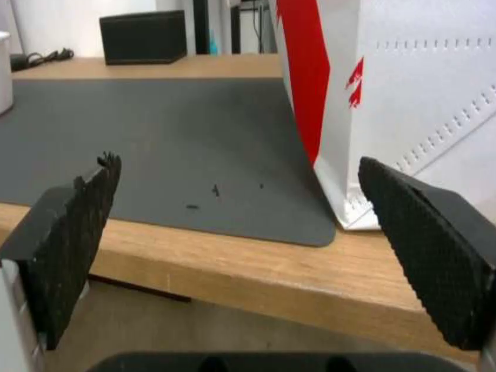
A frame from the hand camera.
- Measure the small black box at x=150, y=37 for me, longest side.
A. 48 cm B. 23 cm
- B
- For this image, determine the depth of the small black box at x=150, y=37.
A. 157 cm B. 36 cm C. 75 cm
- C
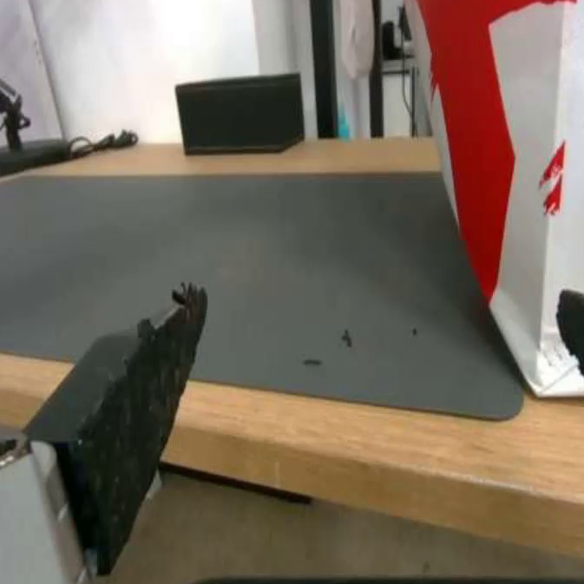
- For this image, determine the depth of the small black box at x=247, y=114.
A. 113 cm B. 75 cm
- B
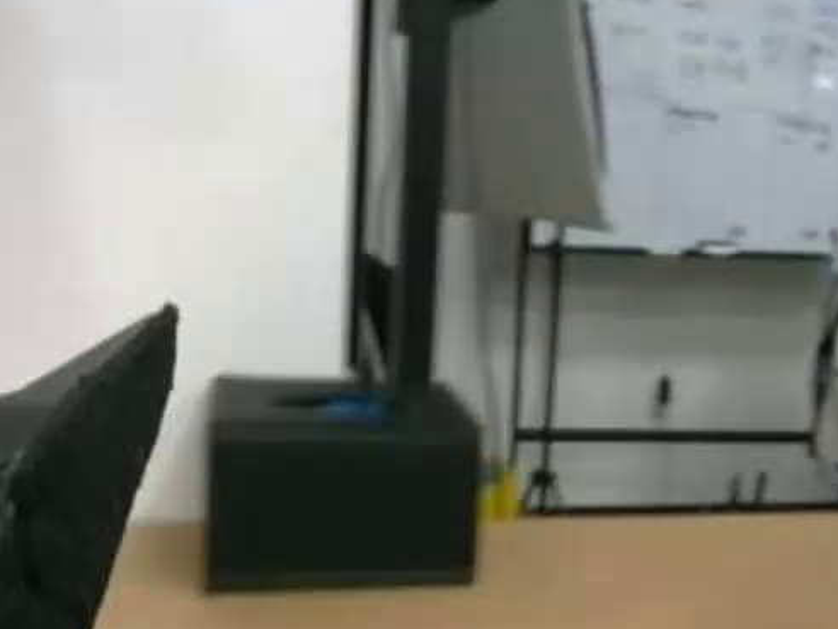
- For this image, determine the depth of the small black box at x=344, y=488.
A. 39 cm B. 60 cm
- B
